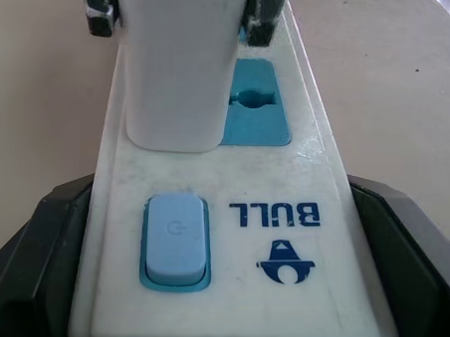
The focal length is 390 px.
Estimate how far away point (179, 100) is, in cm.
8.6
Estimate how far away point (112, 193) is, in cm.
8.7
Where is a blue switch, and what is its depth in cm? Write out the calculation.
Position in the image: (174, 255)
Edge pixels: (175, 192), (175, 290)
Apparent span = 290 − 192 = 98 px
Physical span ≈ 2.0 cm
Depth = focal length × physical span ÷ apparent span = 390 × 2.0 ÷ 98 = 8.0 cm
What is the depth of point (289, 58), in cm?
12.3
